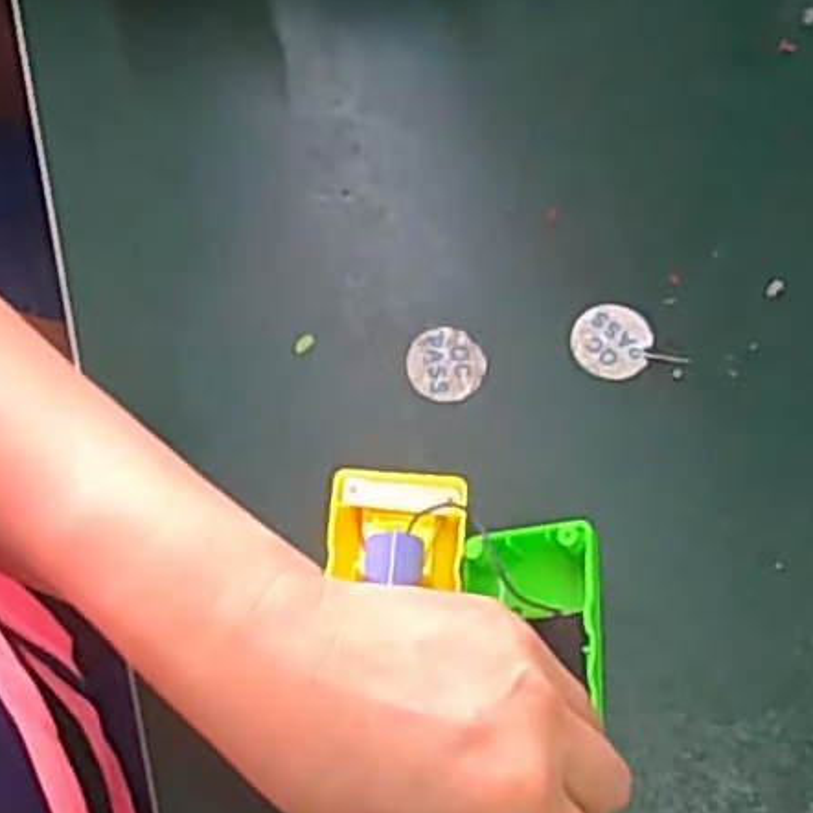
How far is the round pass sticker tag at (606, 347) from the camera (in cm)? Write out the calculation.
Opposite edges: (568, 342), (654, 342)
Actual span ≈ 2.9 cm
Span in pixels = 654 − 568 = 86 px
Focal length ≈ 1120 px
Depth = focal length × actual span ÷ span in pixels = 1120 × 2.9 ÷ 86 = 37.8 cm
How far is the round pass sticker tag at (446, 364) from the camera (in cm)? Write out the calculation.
Opposite edges: (405, 364), (487, 364)
Actual span ≈ 2.8 cm
Span in pixels = 487 − 405 = 82 px
Depth = focal length × actual span ÷ span in pixels = 1120 × 2.8 ÷ 82 = 38.2 cm
